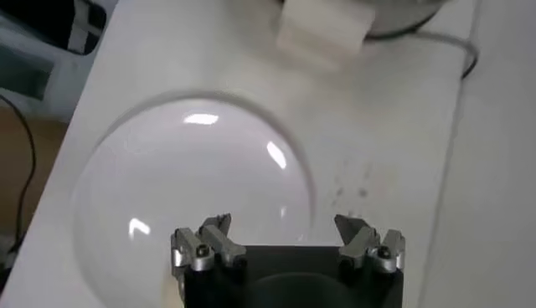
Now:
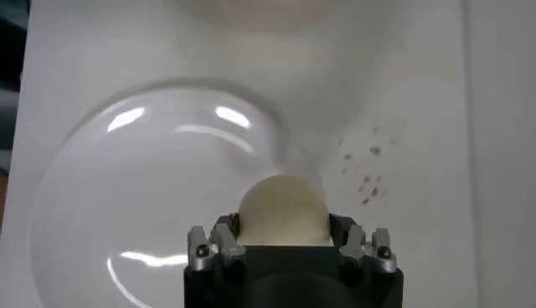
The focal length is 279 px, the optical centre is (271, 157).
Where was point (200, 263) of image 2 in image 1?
on the gripper
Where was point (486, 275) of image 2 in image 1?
out of view
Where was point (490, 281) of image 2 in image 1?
out of view
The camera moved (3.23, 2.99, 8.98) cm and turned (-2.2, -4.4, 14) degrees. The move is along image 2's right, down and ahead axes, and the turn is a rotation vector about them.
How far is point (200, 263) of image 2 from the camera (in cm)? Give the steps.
In image 1: it moves with the camera, so can't triangulate
Depth by eye ≈ 14.1 cm
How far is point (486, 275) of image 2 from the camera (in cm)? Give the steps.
In image 1: out of view, so can't triangulate
Depth by eye ≈ 35.2 cm
